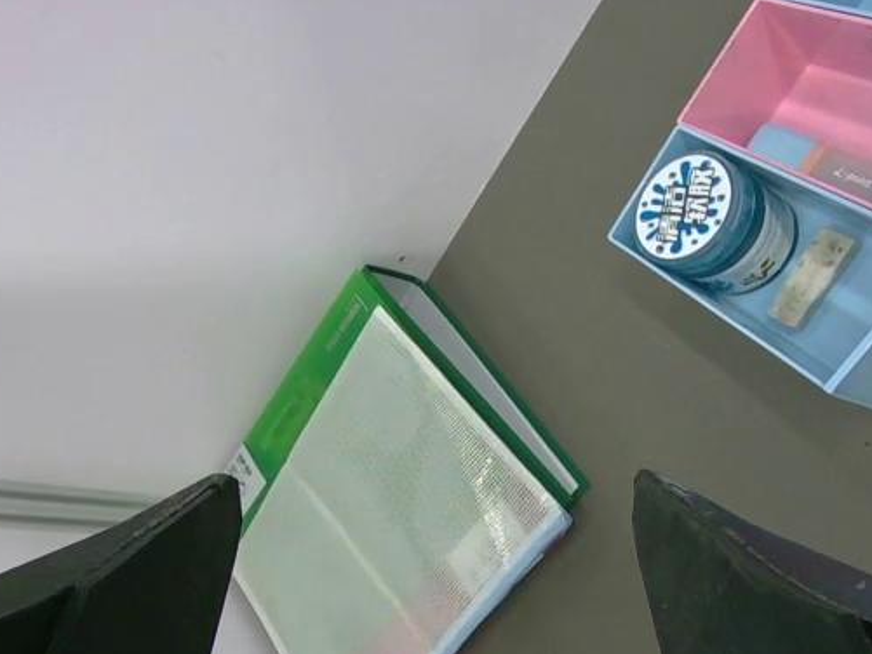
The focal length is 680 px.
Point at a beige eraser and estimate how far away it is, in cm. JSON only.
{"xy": [831, 251], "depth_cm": 36.3}
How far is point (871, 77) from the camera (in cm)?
36.9
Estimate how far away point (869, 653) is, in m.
0.066
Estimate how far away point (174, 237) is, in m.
0.535
